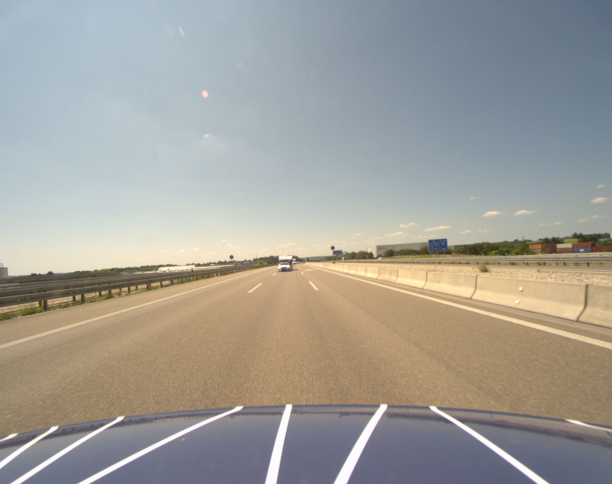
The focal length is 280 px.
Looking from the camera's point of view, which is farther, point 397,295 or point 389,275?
point 389,275

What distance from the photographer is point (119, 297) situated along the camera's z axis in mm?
14407

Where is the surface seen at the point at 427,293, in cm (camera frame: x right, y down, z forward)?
(522, 227, 1247)

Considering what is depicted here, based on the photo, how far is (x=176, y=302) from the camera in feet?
39.8

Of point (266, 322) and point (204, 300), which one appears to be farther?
point (204, 300)

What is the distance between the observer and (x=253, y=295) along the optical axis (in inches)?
542

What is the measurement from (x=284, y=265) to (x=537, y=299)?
36039mm

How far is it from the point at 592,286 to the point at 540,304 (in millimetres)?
1222

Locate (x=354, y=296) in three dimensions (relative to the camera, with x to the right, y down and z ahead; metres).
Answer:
(2.06, 2.38, 12.18)

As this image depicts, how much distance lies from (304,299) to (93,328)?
7381 mm

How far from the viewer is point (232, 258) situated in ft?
167

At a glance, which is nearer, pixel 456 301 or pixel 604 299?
pixel 604 299

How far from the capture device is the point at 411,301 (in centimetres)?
1038

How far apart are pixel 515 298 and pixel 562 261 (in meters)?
25.8

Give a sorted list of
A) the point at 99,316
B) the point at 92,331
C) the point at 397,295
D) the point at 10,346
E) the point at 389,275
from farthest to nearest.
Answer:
the point at 389,275, the point at 397,295, the point at 99,316, the point at 92,331, the point at 10,346

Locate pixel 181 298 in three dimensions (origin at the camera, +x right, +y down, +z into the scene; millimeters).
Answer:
(-6170, 2801, 13280)

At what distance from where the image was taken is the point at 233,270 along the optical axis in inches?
1729

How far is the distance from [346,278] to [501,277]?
13138mm

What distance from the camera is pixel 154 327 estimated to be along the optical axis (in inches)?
285

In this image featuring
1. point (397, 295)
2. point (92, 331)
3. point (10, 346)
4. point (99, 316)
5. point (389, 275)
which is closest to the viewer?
point (10, 346)

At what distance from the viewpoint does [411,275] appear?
1472 cm

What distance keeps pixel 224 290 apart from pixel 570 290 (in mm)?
15182

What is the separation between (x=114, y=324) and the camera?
7723 mm
